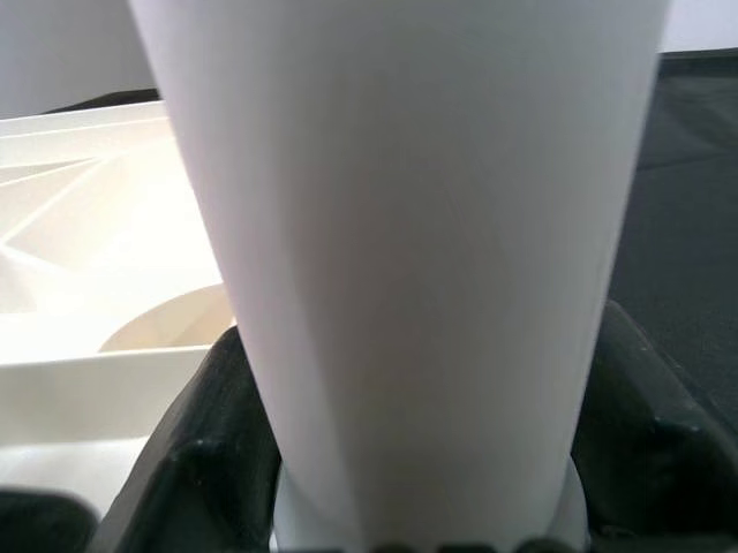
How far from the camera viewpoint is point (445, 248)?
4.6 centimetres

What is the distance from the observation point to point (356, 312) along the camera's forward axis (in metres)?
0.051

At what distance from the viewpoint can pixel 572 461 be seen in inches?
2.54

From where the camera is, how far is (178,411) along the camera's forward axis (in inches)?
2.46

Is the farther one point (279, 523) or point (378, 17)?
point (279, 523)

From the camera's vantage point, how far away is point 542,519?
0.203 feet

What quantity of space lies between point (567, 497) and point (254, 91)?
6.4 centimetres

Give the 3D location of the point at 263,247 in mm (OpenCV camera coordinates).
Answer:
(-12, -3, 51)

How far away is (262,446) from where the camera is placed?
0.202 ft

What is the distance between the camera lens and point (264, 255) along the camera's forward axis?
0.052 metres

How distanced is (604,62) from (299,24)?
0.027 metres

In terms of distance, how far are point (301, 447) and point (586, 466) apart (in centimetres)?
3.9

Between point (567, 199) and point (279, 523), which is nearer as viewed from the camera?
point (567, 199)

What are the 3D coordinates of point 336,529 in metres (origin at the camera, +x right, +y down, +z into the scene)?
(-0.004, 0.034, 0.062)

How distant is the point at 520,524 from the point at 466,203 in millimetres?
44

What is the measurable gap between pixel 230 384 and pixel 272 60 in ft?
0.142

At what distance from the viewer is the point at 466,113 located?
40 mm

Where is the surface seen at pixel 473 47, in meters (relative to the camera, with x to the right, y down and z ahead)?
(0.008, -0.018, 0.037)

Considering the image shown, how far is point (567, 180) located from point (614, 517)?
45 millimetres

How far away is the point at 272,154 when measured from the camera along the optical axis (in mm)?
45
